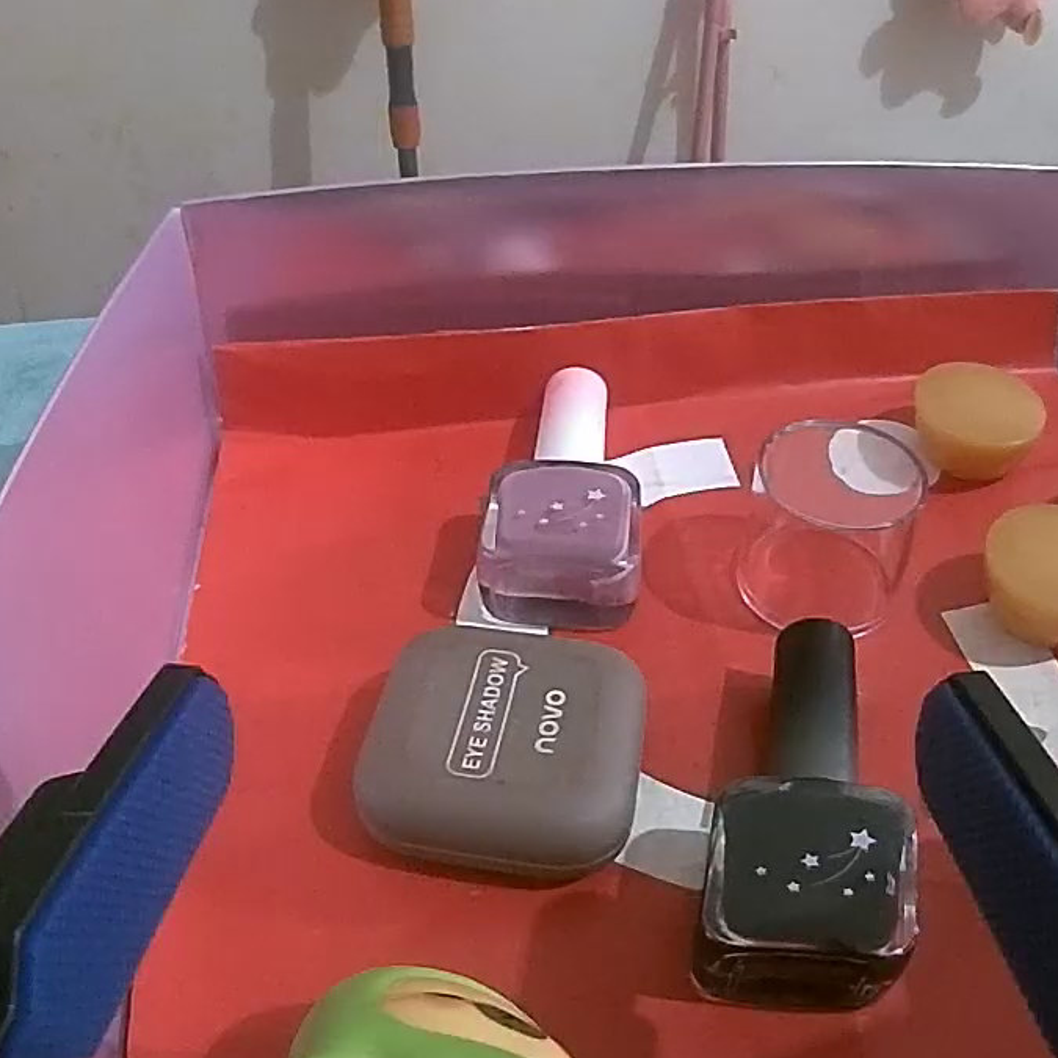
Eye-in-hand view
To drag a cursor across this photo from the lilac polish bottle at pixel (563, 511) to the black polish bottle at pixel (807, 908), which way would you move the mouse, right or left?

right

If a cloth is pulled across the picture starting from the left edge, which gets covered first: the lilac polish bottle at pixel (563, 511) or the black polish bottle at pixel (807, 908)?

the lilac polish bottle

